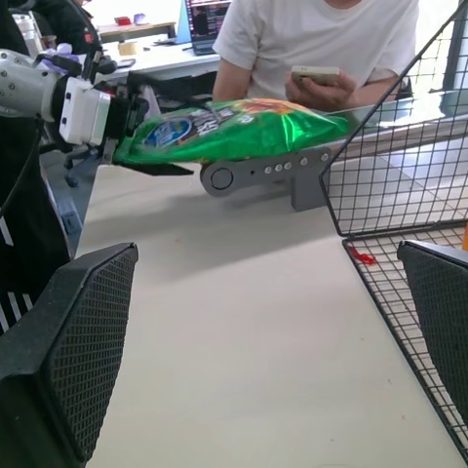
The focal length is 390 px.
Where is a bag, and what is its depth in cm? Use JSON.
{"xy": [248, 129], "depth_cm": 36.2}
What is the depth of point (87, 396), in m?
0.067
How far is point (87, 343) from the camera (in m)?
0.068
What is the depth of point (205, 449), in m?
0.209
